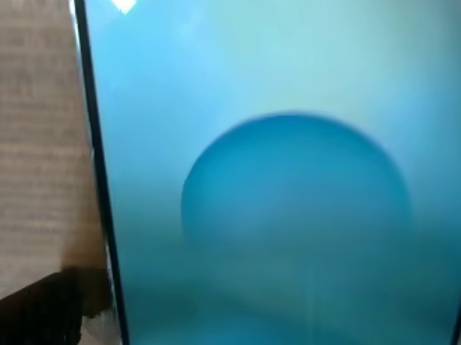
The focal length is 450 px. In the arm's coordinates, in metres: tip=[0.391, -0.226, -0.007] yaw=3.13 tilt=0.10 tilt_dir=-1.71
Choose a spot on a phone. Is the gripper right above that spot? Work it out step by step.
Phone: at (305, 68)
Where the gripper would land: (294, 301)
Error right in the image ~ 0.001 m
Error up in the image ~ 0.050 m
Image right, in the arm's axes = (cos(yaw), sin(yaw)) = (cos(3.13), sin(3.13)) = (-1.000, 0.012)
Image up, in the arm's axes = (-sin(yaw), cos(yaw)) = (-0.012, -1.000)
Move = error right * image right + error up * image up = 0.001 * (-1.000, 0.012) + 0.050 * (-0.012, -1.000) = (-0.002, -0.050) m
New position = tip + move = (0.391, -0.226) + (-0.002, -0.050) = (0.389, -0.276) m
Length of the move = sqrt((-0.002)**2 + (-0.050)**2) = 0.050 m
Lined up (within 0.02 m)? 0.050 >= 0.02, so no
